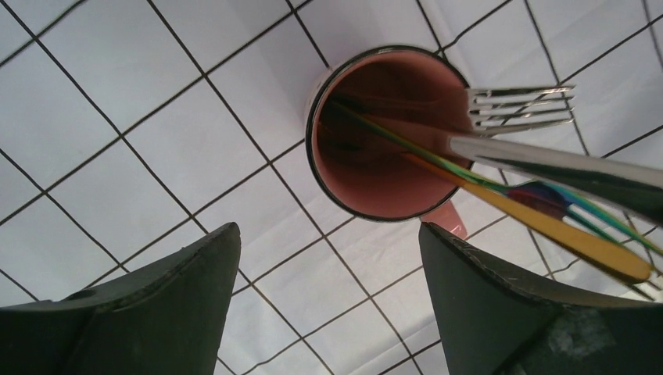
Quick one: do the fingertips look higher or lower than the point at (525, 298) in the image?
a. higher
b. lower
a. higher
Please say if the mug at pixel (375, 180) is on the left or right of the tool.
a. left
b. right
b. right
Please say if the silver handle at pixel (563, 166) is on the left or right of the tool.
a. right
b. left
a. right
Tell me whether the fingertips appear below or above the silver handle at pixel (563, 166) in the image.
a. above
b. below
b. below
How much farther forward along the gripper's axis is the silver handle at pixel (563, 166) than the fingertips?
1.2 centimeters
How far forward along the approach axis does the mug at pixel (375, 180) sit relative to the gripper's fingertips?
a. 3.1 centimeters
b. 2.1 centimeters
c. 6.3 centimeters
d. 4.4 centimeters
c. 6.3 centimeters
